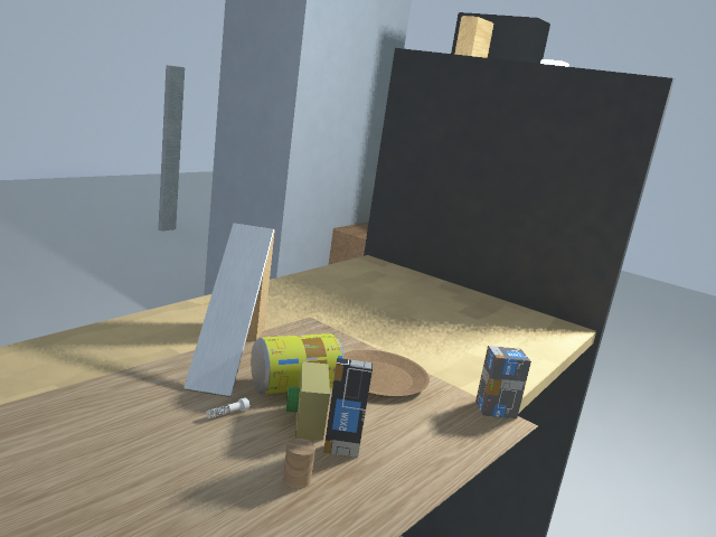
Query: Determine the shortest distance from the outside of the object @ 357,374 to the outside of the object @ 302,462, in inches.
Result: 2 inches
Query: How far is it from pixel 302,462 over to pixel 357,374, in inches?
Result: 4 inches
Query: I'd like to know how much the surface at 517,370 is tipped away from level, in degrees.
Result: 90 degrees
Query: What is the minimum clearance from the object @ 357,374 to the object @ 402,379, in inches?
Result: 5 inches
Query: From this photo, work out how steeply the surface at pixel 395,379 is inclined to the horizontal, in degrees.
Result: 0 degrees
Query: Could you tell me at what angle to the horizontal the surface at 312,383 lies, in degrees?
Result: 0 degrees
